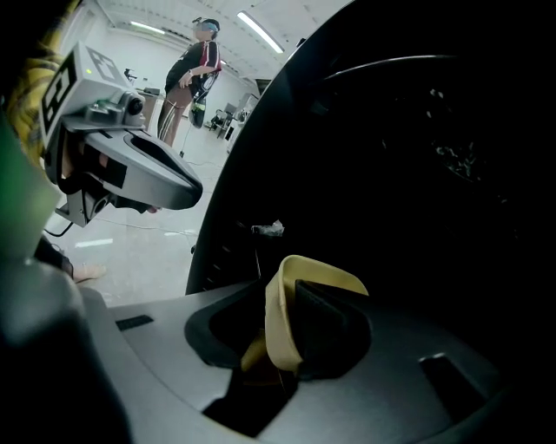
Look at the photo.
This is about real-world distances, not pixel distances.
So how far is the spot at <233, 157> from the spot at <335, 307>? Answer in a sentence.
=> The distance from the spot at <233, 157> to the spot at <335, 307> is 16.5 cm.
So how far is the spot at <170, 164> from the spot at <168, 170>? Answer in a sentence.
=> The distance from the spot at <170, 164> to the spot at <168, 170> is 2.2 cm.
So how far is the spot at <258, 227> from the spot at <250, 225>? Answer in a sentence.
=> The distance from the spot at <258, 227> to the spot at <250, 225> is 1.3 cm.
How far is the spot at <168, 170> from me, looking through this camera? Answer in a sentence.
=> Looking through the camera, the spot at <168, 170> is about 9.2 cm away.
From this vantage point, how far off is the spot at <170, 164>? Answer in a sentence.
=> The depth of the spot at <170, 164> is 10.6 cm.
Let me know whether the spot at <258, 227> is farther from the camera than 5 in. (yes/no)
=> Yes.
